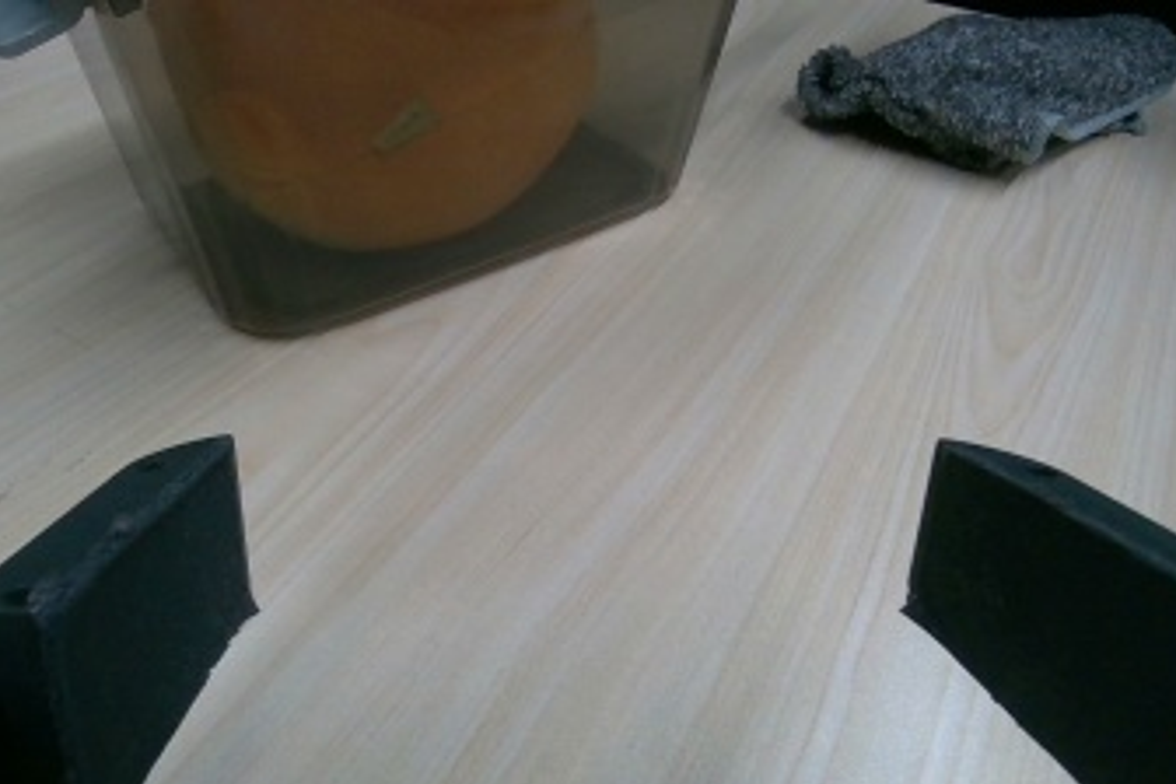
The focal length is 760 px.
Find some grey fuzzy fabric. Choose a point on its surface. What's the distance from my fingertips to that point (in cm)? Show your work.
Where the fingertips would meet: at (580, 464), depth ≈ 11.2 cm
Grey fuzzy fabric: at (988, 85), depth ≈ 33.4 cm
Ahead = object depth − fingertip depth = 33.4 − 11.2 = 22.2 cm
Right of the fingertips ≈ 20.3 cm
Down from the fingertips ≈ -15.5 cm
Straight-line distance = √(ahead² + right² + down²) = √(22.2² + 20.3² + (-15.5)²) = 33.8 cm
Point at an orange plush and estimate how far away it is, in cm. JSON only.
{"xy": [383, 113], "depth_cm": 21.1}
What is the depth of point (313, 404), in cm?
23.0
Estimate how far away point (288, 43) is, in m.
0.184
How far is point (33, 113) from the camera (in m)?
0.359
